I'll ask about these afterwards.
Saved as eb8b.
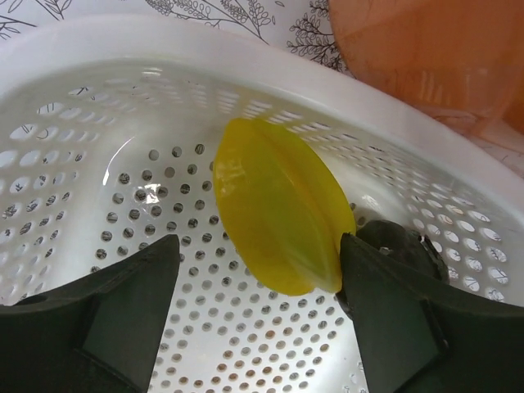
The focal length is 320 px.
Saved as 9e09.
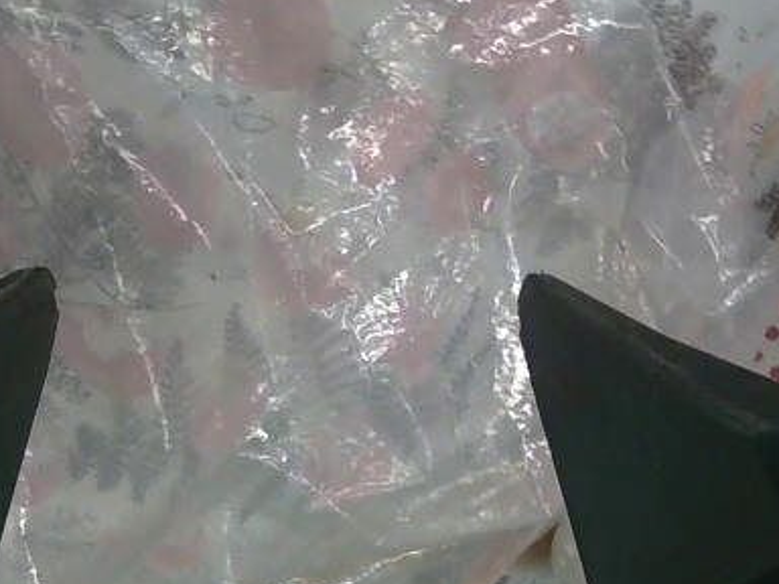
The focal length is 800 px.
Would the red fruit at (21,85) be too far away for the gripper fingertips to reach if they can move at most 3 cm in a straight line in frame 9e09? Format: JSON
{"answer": true}
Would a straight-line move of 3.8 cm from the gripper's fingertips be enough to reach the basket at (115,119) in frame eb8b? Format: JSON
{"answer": false}
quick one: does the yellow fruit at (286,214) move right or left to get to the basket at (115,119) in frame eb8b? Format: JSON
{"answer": "left"}
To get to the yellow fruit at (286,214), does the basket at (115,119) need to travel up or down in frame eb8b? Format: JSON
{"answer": "down"}
